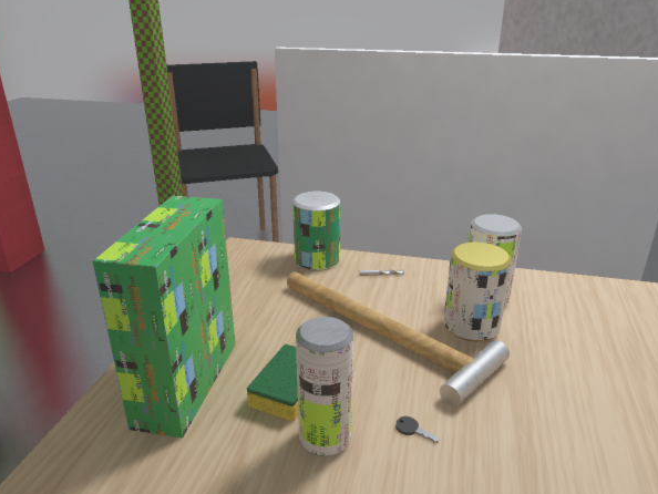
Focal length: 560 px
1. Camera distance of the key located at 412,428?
roughly 0.577 metres
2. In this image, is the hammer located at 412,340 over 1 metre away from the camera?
no
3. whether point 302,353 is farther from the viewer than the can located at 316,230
no
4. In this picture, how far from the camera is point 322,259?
roughly 0.873 metres
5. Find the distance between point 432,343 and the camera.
roughly 0.672 metres
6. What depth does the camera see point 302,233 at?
roughly 0.858 metres
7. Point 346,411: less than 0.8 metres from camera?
yes
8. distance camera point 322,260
roughly 0.874 metres
